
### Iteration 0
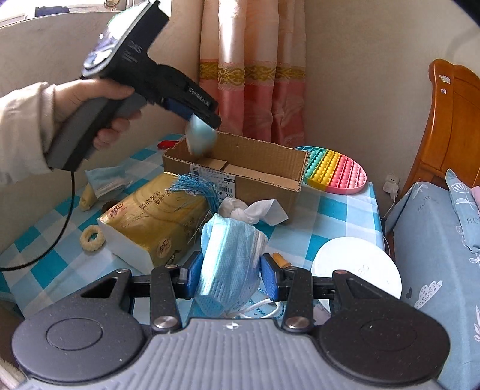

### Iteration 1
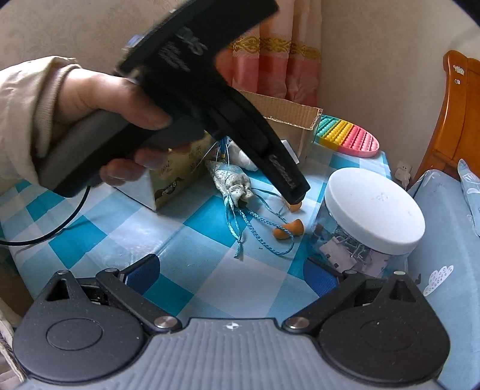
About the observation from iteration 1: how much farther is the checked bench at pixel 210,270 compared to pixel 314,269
Around 64 millimeters deeper.
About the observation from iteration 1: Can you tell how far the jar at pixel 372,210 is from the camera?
145 millimeters, roughly.

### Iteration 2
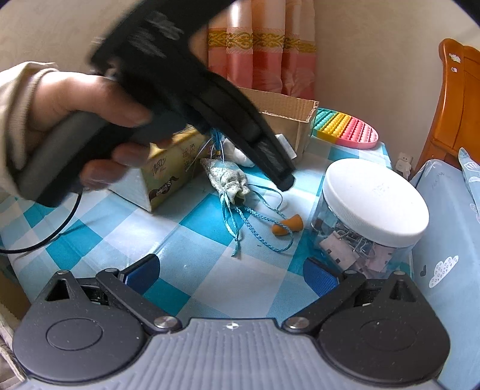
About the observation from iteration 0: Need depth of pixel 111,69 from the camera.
145 millimeters from the camera.
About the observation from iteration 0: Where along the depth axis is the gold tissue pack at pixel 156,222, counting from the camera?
234 millimeters.
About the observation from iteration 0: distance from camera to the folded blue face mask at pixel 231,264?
Its depth is about 122 millimeters.
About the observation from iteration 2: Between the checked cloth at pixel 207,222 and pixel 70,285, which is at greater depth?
Looks like the checked cloth at pixel 207,222.
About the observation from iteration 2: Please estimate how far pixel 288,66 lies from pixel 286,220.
My estimate is 705 millimeters.
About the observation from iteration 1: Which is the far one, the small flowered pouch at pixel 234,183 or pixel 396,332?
The farther one is the small flowered pouch at pixel 234,183.
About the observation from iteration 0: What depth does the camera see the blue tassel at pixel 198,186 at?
The camera is 282 millimeters from the blue tassel at pixel 198,186.
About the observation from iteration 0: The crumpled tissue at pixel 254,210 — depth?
It's about 301 millimeters away.
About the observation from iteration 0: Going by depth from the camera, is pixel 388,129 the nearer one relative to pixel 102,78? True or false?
False
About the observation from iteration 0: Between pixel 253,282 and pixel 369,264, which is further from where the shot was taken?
Pixel 369,264 is farther.
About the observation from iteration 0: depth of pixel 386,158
It's 956 millimeters away.
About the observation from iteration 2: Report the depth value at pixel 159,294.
Roughly 156 millimeters.
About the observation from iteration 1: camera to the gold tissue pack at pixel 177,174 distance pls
That's 232 millimeters.
